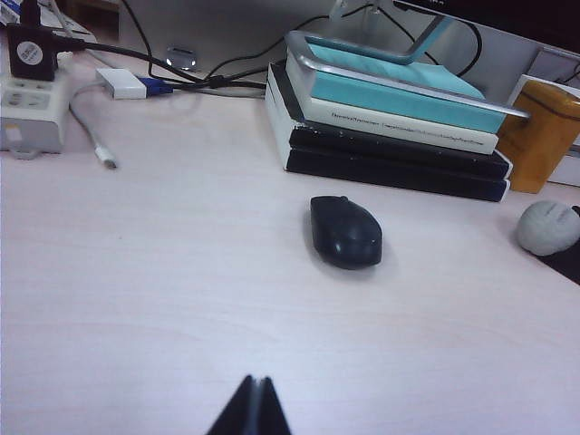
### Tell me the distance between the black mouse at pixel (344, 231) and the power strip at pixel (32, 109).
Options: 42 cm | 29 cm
29 cm

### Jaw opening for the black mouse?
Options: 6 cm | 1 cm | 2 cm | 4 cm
6 cm

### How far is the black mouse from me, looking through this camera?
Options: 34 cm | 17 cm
34 cm

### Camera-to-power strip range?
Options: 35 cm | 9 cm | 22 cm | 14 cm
35 cm

